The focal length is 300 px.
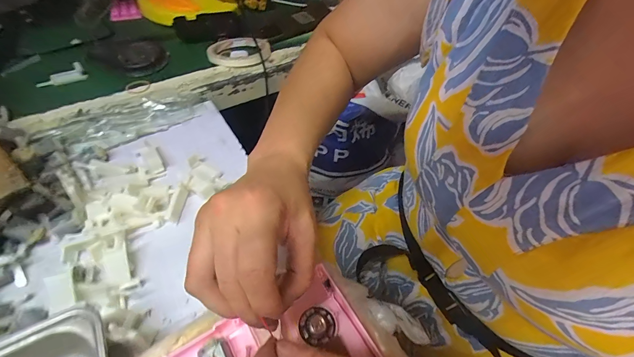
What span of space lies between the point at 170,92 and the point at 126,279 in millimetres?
255

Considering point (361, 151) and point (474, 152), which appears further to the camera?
point (361, 151)

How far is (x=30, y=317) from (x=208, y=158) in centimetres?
21.2

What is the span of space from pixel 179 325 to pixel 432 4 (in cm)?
34.0

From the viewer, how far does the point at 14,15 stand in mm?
528

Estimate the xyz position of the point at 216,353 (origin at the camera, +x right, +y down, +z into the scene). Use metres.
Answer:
(-0.070, 0.122, 0.211)

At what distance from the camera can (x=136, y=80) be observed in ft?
1.496

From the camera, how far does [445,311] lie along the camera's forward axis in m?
0.324

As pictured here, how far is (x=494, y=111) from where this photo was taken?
19.5cm

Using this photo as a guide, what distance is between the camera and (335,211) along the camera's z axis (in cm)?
44.0

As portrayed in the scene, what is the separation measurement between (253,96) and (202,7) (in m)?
0.215

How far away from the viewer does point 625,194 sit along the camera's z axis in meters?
0.147

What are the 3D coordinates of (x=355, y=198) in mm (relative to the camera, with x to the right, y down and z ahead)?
(56, 29, 446)

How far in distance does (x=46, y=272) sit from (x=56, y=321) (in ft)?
0.316

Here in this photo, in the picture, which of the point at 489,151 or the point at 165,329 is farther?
the point at 165,329

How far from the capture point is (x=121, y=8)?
0.545 metres

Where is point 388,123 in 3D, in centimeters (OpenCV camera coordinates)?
(17.3, -13.2, 73.2)

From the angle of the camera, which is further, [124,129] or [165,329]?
[124,129]

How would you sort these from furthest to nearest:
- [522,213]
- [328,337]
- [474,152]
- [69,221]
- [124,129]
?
[124,129] > [69,221] > [328,337] > [474,152] > [522,213]

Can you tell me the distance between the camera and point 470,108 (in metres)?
0.204

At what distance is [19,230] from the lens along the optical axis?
0.911ft

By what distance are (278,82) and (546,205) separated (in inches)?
16.37

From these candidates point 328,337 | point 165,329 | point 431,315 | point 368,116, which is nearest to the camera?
point 328,337
